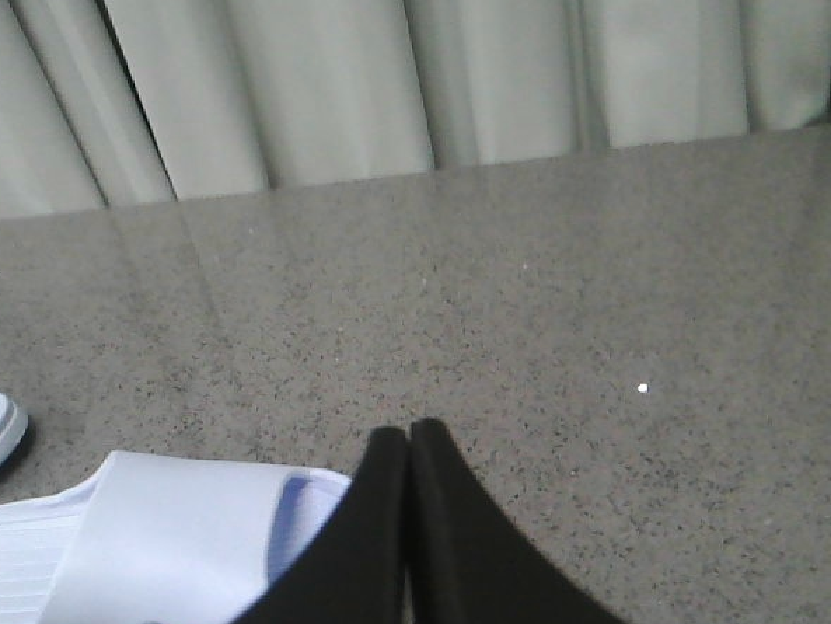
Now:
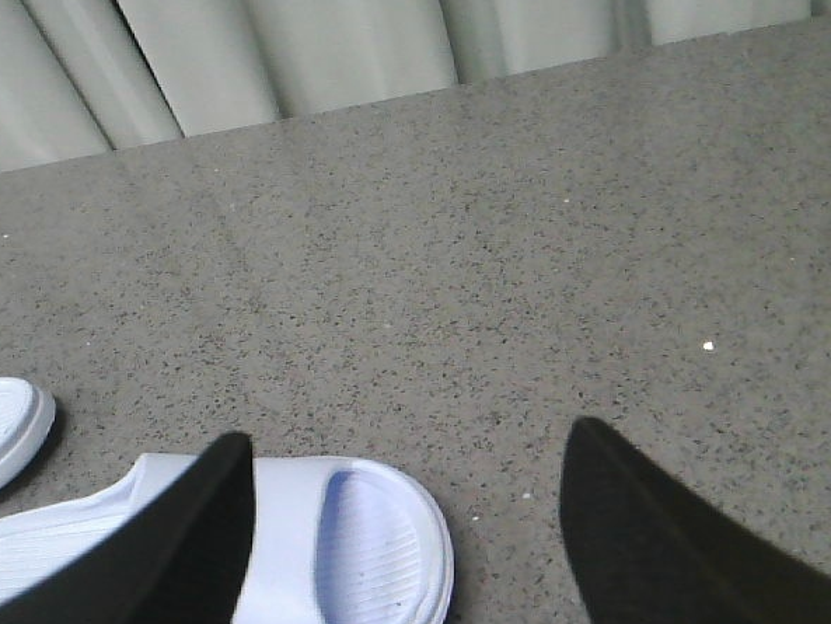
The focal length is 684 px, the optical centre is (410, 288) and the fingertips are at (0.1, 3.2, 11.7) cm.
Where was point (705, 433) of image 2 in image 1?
[635, 461]
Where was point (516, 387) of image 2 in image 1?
[468, 418]
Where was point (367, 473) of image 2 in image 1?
[324, 481]
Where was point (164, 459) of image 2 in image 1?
[132, 457]
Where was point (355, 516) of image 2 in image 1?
[309, 518]
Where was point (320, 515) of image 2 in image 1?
[275, 512]
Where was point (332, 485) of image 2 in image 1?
[289, 491]
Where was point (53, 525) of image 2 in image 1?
[17, 520]
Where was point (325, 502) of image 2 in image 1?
[281, 503]
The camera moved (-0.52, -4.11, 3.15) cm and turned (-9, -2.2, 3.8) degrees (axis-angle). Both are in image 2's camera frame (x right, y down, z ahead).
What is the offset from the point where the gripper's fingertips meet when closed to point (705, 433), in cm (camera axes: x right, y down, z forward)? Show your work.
Same point in image 1: (635, 461)
Lens distortion: small
Without the rotation = (635, 461) rotated by (9, 2.2, -3.8) degrees = (666, 336)
Parallax in y = 336 - 433 = -97 px
Pixels from centre = 336 - 288 = 48 px
Depth = (focal length * move down - pixels from centre * move ahead) / parallax = (684 * (-4.11) - 48 * 3.15) / (-97) = (-2811.24 - 151.2) / (-97) = -2962.44 / (-97) = 30.5 cm
Right of the camera ~ 13.0 cm
Down from the camera ~ 6.4 cm
Offset = (right, down, depth) - fingertips = (13.0, 6.4, 30.5) - (0.1, 3.2, 11.7) = (12.9, 3.2, 18.8) cm
Between the fingers? no
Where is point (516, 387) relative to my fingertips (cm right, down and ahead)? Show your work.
Same point in image 1: (468, 418)
Lens distortion: small
Without the rotation = (468, 418) rotated by (9, 2.2, -3.8) degrees = (498, 304)
Parallax in y = 304 - 387 = -83 px
Pixels from centre = 304 - 288 = 16 px
Depth = (focal length * move down - pixels from centre * move ahead) / parallax = (684 * (-4.11) - 16 * 3.15) / (-83) = (-2811.24 - 50.4) / (-83) = -2861.64 / (-83) = 34.5 cm
Right of the camera = (x - centre x) * depth / focal length = (516 - 410) * 34.5 / 684 = 5.3 cm
Down from the camera = (y - centre y) * depth / focal length = (387 - 288) * 34.5 / 684 = 5.0 cm
Offset = (right, down, depth) - fingertips = (5.3, 5.0, 34.5) - (0.1, 3.2, 11.7) = (5.2, 1.8, 22.8) cm
Between the fingers? no
